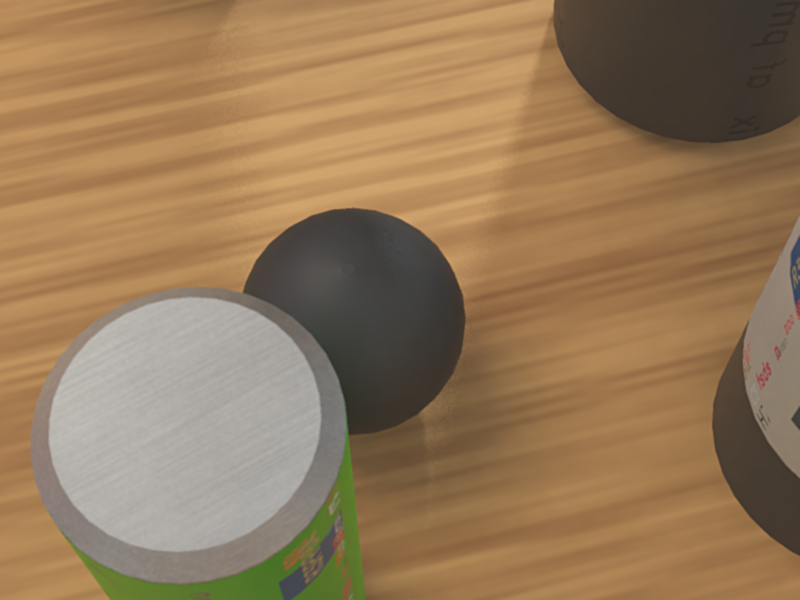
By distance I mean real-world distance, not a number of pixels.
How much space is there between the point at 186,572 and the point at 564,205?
0.686 feet

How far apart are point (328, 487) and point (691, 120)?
20.6cm

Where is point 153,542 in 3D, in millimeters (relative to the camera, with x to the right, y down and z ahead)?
(-39, 39, 232)

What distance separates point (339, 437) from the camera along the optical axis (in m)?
0.243

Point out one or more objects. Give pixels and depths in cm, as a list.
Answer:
- ball (369, 308): 33.8 cm

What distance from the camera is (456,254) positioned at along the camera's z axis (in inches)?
15.97

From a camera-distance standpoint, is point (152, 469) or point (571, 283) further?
point (571, 283)

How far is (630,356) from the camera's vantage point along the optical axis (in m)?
0.392

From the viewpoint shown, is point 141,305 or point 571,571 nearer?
point 141,305

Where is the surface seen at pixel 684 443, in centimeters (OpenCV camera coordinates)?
(7.4, 3.8, 38.1)

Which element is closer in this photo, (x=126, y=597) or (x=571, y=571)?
(x=126, y=597)

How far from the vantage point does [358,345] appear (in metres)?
0.338

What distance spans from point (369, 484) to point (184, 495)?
0.474 feet

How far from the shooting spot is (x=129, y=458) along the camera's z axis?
23.8 centimetres

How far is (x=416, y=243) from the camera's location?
35.1 cm

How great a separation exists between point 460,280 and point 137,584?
0.598 feet

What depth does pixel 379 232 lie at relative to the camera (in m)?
0.348

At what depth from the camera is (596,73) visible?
1.346 ft
